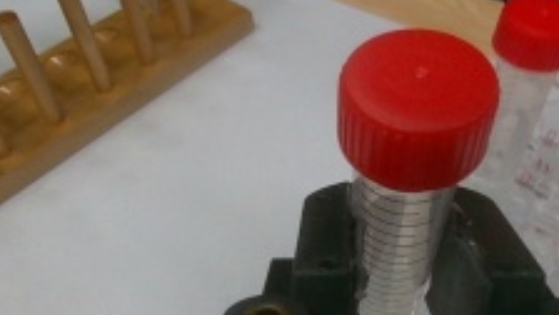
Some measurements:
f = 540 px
1. Confirm or deny: the red cap @ <418, 83> is wider than 3 centimeters.
No
2. Please report the distance between the lens and the red cap @ <418, 83>. Use cm.
5.5 centimeters
